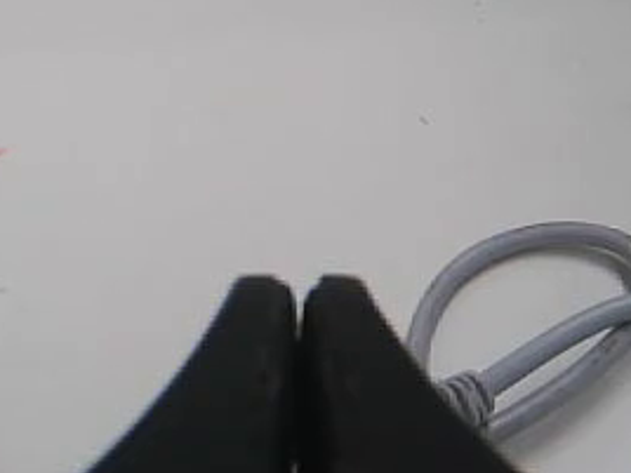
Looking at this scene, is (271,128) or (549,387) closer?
(549,387)

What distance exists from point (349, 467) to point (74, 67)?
1.383ft

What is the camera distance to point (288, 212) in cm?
40.1

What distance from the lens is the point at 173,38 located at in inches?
19.30

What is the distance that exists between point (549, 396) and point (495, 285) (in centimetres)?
5.0

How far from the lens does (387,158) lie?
0.416 meters

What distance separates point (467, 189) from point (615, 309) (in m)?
0.077

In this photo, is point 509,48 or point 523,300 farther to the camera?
point 509,48

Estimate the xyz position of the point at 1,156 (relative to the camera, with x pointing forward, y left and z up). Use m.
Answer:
(0.442, 0.120, 0.031)

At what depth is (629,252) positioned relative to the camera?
363 millimetres

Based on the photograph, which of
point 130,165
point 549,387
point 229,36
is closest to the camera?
point 549,387

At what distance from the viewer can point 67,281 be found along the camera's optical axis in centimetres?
38.7

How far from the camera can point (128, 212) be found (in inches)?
16.14

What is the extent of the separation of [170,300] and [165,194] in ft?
0.175

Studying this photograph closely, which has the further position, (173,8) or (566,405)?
(173,8)

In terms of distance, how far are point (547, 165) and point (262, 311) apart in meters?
0.310

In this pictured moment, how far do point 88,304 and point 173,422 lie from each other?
298mm

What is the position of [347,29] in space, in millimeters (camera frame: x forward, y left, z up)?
(480, -13, 87)

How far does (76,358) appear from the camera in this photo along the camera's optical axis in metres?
0.362

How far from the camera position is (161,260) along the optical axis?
39.0 cm

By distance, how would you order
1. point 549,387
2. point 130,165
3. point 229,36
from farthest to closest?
point 229,36, point 130,165, point 549,387

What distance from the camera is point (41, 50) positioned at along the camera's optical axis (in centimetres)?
49.4

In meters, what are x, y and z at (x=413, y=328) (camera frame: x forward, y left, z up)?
(0.353, -0.029, -0.027)
